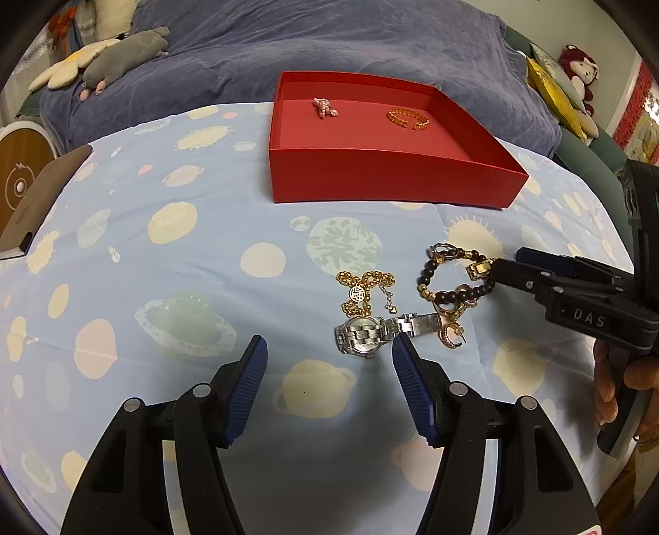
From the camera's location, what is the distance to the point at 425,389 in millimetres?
77

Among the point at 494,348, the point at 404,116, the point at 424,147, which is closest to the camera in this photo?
the point at 494,348

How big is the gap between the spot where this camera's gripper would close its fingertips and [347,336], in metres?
0.012

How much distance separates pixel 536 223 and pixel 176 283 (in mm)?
364

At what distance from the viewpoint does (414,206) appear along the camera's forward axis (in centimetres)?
20.5

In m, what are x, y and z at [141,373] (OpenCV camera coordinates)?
(-0.112, 0.057, 0.112)

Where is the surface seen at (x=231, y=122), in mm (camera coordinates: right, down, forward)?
(-126, -195, 262)

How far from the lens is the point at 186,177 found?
19.9cm

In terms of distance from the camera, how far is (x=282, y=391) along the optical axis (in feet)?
0.399

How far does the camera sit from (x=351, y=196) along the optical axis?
194 millimetres

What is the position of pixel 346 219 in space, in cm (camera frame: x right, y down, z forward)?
(1.2, -4.3, 18.8)

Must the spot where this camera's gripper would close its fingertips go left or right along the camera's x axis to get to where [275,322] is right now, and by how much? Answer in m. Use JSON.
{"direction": "left", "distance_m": 0.031}

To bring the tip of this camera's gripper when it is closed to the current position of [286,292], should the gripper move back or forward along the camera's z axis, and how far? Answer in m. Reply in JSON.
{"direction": "forward", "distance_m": 0.021}

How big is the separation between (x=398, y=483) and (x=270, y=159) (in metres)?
0.211

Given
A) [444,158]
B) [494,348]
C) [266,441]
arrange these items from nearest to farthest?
[266,441] → [494,348] → [444,158]

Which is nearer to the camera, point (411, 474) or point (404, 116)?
point (411, 474)

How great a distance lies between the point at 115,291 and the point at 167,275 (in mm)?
48

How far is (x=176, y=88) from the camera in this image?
1.660ft

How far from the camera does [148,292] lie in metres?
0.139

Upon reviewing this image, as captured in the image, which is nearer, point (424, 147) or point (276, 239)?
point (276, 239)

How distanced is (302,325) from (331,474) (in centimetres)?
8.5

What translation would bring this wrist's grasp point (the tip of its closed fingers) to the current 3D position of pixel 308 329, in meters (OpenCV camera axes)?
(-0.013, -0.005, 0.011)

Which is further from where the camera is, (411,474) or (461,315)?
(461,315)

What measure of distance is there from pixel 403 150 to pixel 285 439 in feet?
0.944

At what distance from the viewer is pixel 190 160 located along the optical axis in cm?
21.4

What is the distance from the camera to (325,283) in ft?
0.519

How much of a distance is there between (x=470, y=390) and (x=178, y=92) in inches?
35.68
